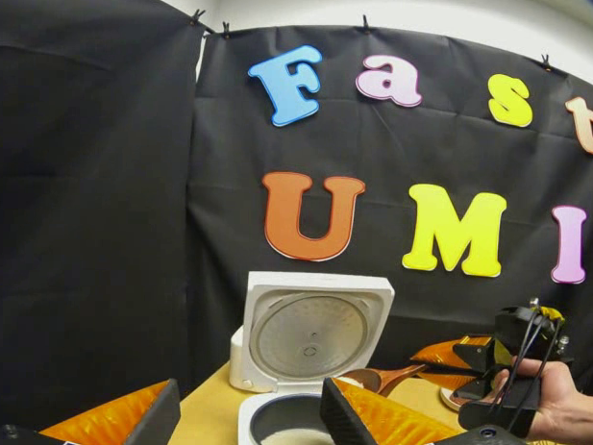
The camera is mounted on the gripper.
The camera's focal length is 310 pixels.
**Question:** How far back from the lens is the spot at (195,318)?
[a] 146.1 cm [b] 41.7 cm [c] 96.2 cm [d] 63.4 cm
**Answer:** [c] 96.2 cm

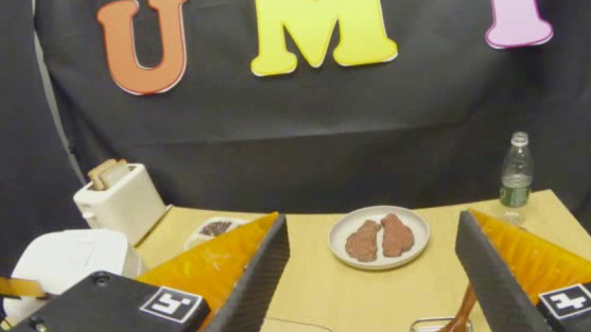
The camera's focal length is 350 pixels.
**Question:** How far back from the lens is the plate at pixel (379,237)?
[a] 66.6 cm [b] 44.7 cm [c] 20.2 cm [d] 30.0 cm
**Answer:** [a] 66.6 cm

